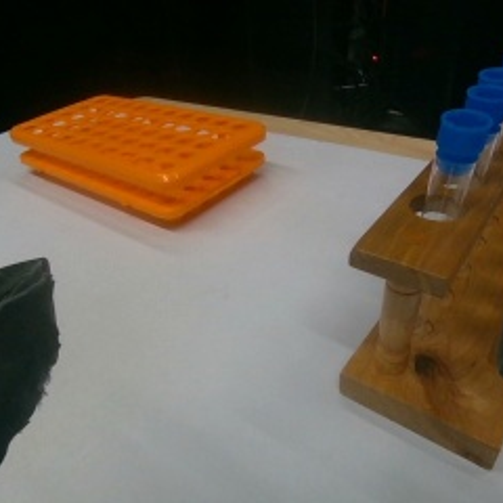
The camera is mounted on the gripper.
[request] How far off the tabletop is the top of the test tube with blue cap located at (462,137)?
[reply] Approximately 123 mm.
